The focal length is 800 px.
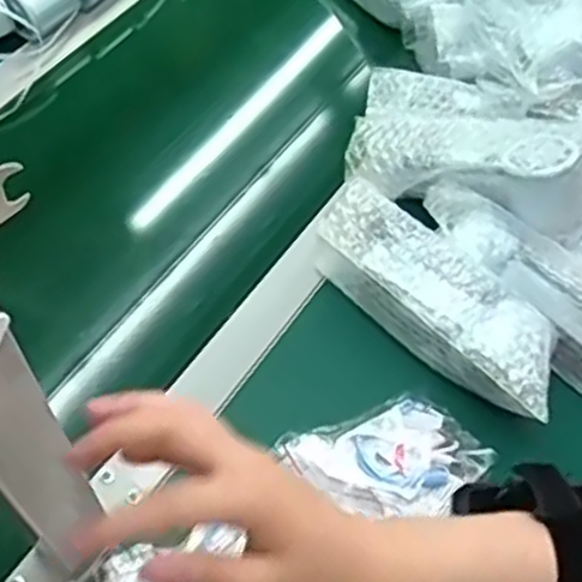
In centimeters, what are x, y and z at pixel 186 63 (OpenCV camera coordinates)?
(-16.3, -35.7, 122.9)

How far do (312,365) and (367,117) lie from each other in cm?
21.7

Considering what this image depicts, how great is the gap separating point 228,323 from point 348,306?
0.327ft

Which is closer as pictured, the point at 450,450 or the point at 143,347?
the point at 450,450

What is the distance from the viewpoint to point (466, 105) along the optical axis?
2.246 feet

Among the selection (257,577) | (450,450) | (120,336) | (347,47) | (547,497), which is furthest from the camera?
(347,47)

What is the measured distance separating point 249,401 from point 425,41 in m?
0.375

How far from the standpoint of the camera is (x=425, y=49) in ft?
2.474

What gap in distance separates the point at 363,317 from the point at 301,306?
2.04 inches

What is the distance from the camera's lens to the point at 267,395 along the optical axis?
0.671 meters

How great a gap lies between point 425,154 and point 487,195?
60 mm

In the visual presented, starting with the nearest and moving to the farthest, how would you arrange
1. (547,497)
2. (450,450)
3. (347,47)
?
(547,497)
(450,450)
(347,47)

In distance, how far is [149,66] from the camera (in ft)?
4.050

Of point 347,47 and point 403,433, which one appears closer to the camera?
point 403,433

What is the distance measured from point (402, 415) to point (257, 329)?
14.2 cm

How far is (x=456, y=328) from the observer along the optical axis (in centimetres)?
58.1

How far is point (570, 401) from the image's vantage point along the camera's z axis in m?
0.617

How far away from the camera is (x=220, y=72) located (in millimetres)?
1224

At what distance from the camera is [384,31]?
2.731 ft

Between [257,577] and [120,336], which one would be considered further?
[120,336]

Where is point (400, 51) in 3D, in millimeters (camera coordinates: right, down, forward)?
(115, -252, 822)

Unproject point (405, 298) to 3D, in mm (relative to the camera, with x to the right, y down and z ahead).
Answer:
(85, 5, 594)

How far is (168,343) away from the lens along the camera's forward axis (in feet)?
2.118
